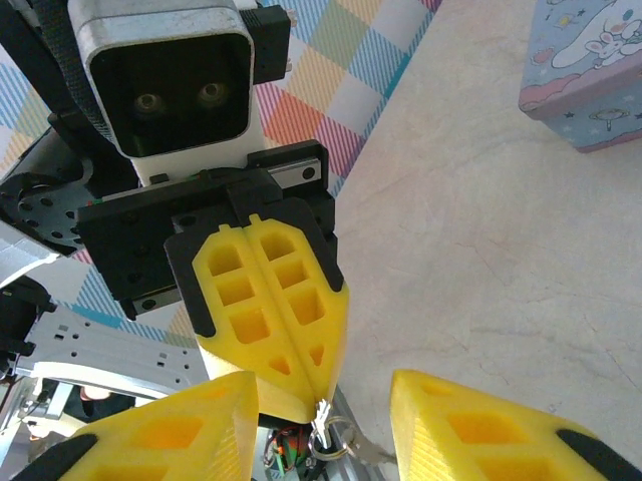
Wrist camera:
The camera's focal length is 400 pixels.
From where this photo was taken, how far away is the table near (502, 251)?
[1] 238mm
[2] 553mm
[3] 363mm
[3] 363mm
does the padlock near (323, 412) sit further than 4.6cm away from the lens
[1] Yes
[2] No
[1] Yes
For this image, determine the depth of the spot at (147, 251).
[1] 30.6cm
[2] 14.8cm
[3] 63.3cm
[2] 14.8cm
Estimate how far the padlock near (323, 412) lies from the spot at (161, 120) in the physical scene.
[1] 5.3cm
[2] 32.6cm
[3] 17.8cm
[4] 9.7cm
[4] 9.7cm
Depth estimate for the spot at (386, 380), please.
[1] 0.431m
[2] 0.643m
[1] 0.431m
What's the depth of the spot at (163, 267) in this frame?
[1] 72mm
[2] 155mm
[2] 155mm
